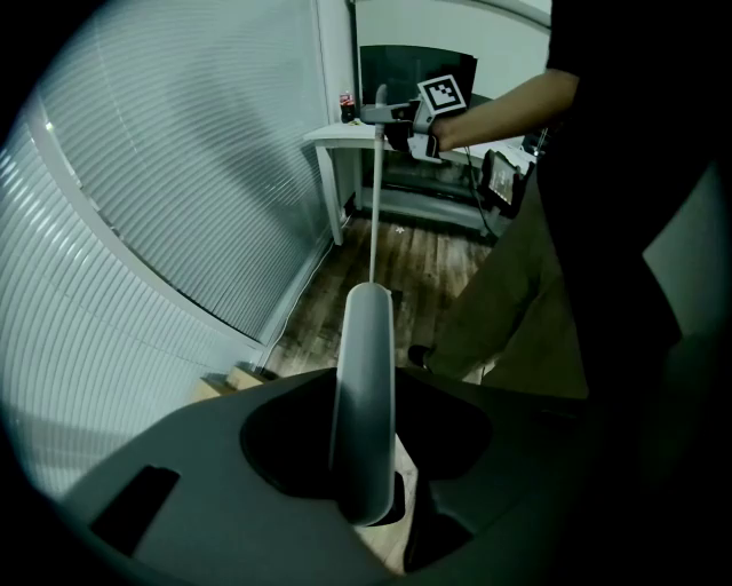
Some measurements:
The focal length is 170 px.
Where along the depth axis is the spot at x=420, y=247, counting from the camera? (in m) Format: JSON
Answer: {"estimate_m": 1.206}
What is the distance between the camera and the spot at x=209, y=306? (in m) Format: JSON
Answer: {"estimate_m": 0.482}
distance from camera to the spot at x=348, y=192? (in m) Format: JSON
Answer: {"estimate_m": 1.325}
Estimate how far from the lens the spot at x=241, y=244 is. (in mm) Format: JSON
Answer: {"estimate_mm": 566}
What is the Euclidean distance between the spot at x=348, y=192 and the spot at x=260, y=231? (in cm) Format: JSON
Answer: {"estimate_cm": 94.2}
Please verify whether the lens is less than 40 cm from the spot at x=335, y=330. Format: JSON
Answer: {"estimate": false}
